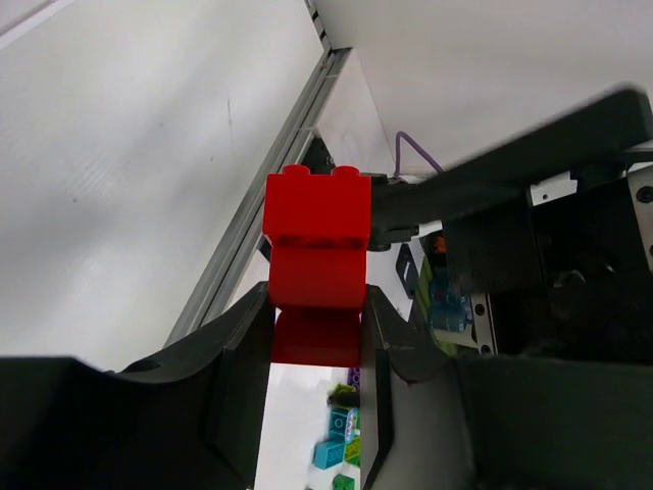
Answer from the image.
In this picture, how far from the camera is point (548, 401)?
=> 1.3 inches
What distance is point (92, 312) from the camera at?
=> 11.7 inches
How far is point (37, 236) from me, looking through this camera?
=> 10.3 inches
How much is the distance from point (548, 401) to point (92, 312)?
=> 13.0 inches
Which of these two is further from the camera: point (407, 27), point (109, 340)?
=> point (407, 27)
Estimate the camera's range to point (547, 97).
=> 23.7 inches
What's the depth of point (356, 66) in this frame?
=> 25.6 inches
